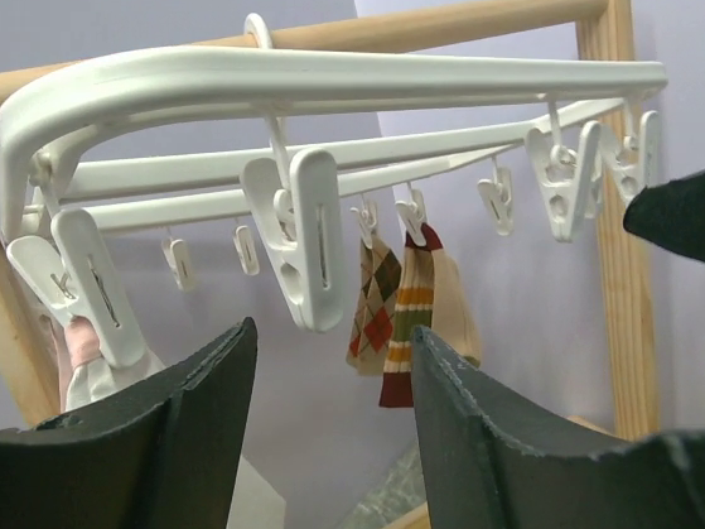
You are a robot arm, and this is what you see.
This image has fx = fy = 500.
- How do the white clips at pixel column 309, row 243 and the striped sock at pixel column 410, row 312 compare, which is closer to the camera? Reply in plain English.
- In this photo, of the white clips at pixel column 309, row 243 and the striped sock at pixel column 410, row 312, the one closer to the camera is the white clips.
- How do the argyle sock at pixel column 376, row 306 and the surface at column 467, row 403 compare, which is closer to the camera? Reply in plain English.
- In this photo, of the argyle sock at pixel column 376, row 306 and the surface at column 467, row 403, the one closer to the camera is the surface at column 467, row 403.
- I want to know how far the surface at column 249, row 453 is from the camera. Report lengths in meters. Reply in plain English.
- From the lens, the surface at column 249, row 453 is about 0.560 m away.
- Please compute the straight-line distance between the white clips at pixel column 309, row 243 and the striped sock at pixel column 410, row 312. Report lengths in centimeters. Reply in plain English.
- Taking depth into account, the white clips at pixel column 309, row 243 and the striped sock at pixel column 410, row 312 are 36.3 cm apart.
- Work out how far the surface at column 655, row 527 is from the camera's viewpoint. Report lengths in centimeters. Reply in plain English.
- The range from the camera to the surface at column 655, row 527 is 3.5 cm.
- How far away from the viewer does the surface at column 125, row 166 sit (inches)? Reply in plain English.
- The camera is separated from the surface at column 125, row 166 by 7.5 in.
